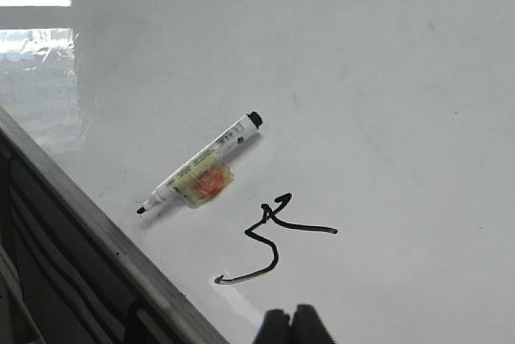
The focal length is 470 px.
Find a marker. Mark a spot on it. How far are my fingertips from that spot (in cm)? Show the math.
Where the fingertips would meet: pixel (296, 342), depth ≈ 11.7 cm
Marker: pixel (201, 177), depth ≈ 39.6 cm
Ahead = object depth - fingertip depth = 39.6 - 11.7 = 27.9 cm
Right of the fingertips ≈ -7.9 cm
Down from the fingertips ≈ -6.3 cm
Total distance = sqrt(ahead^2 + right^2 + down^2) = sqrt(27.9^2 + (-7.9)^2 + (-6.3)^2) = 29.7 cm
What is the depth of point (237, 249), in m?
0.368
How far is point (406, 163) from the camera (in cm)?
34.3
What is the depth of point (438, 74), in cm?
36.5
